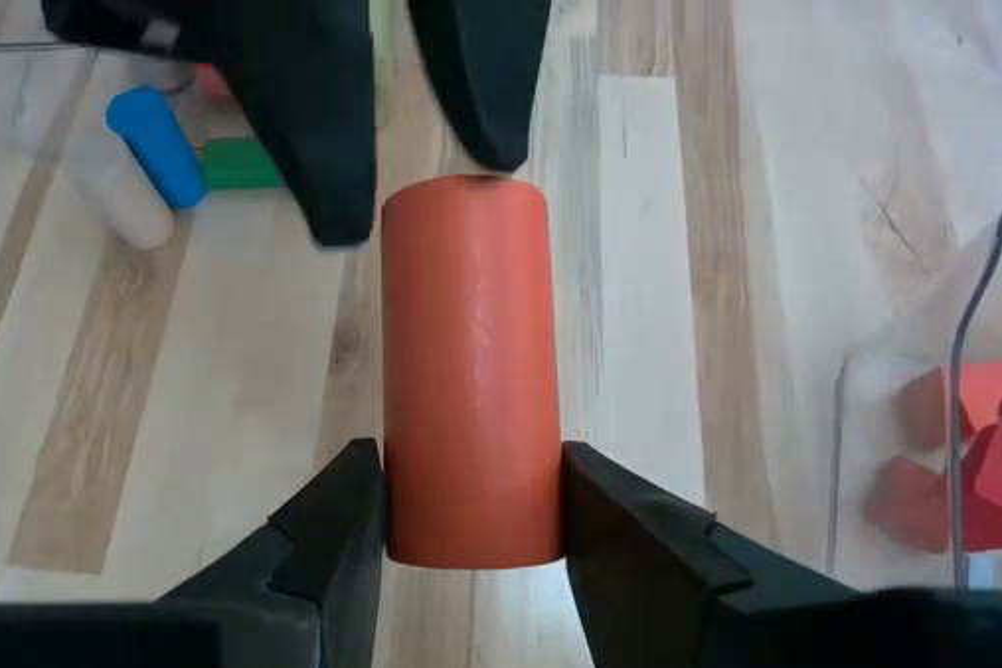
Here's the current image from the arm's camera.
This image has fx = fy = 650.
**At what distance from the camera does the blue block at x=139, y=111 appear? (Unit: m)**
0.30 m

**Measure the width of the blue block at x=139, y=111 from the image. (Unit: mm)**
25 mm

